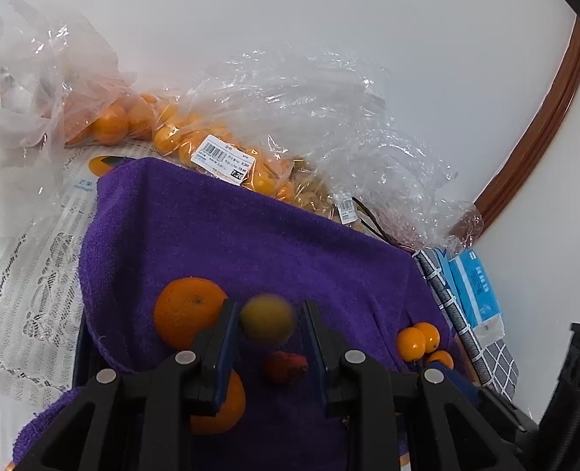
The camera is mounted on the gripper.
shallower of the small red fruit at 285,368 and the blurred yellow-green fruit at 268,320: The blurred yellow-green fruit
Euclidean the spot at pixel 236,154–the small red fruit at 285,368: 207 mm
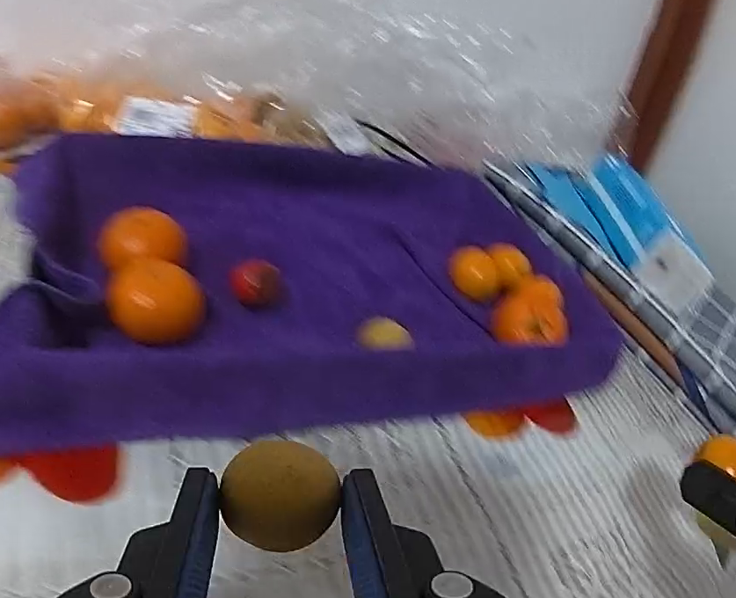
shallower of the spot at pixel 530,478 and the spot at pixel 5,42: The spot at pixel 530,478
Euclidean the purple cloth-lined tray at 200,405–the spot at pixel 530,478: 162 mm
